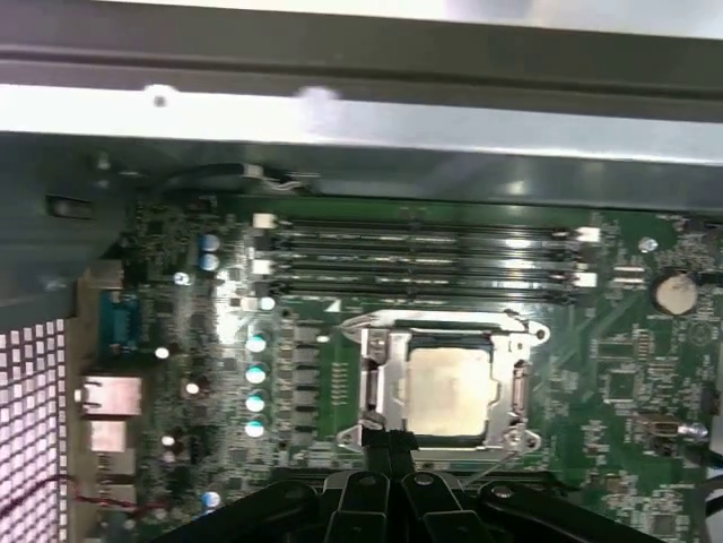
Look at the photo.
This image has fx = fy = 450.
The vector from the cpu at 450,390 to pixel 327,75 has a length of 18 centimetres.
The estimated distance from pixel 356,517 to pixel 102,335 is 17 centimetres.
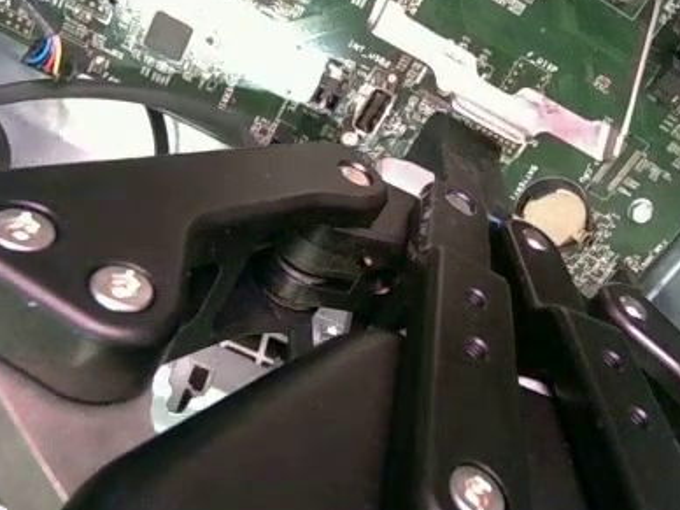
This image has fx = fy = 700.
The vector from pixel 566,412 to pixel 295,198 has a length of 5 centimetres.
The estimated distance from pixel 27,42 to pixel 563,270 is 16 centimetres.
